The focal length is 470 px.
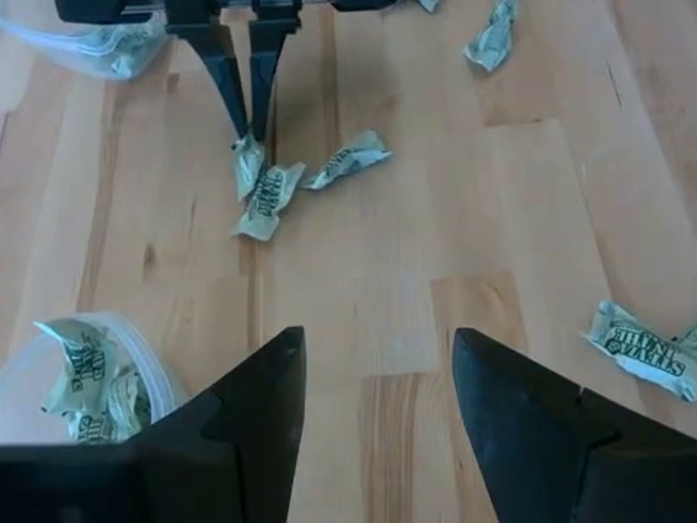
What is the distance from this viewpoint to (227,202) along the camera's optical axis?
0.30m

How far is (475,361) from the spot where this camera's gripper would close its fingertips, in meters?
0.03

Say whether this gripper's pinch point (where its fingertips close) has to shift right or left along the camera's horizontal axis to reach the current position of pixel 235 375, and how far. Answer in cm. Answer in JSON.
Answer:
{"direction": "left", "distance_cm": 2.7}

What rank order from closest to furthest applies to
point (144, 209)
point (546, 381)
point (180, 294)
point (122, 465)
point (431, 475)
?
point (122, 465) → point (546, 381) → point (431, 475) → point (180, 294) → point (144, 209)

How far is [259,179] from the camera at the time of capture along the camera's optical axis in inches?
11.53

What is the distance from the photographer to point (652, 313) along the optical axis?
227 mm

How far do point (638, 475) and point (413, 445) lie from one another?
185mm

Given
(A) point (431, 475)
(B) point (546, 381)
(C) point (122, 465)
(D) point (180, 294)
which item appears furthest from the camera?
(D) point (180, 294)

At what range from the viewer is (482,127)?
28.6cm

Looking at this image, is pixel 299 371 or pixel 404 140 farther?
pixel 404 140

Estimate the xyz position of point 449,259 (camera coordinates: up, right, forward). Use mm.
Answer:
(1, 55, 257)

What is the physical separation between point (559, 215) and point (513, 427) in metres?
0.20

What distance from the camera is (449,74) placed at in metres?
0.31

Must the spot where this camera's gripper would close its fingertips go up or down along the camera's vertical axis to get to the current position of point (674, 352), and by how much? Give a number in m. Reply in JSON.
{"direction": "down", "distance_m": 0.020}

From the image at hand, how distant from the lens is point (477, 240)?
258 millimetres

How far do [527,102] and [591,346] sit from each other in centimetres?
15.0

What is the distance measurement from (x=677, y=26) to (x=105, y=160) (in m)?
0.38

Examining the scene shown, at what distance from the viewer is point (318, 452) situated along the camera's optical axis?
9.08 inches

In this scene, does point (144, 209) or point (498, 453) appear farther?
point (144, 209)

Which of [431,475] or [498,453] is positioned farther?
[431,475]

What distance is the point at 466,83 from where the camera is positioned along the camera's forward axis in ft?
0.99

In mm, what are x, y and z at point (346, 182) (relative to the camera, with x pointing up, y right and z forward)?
(48, -1, 289)

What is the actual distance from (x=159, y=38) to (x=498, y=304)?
32.3 cm

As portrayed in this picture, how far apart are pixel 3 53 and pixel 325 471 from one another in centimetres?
44.9

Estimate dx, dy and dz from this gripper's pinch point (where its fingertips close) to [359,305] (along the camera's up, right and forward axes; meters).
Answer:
(-0.004, -0.002, 0.147)

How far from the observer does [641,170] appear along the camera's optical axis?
0.842ft

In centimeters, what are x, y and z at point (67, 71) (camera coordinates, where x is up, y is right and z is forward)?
(15.6, -23.2, 38.1)
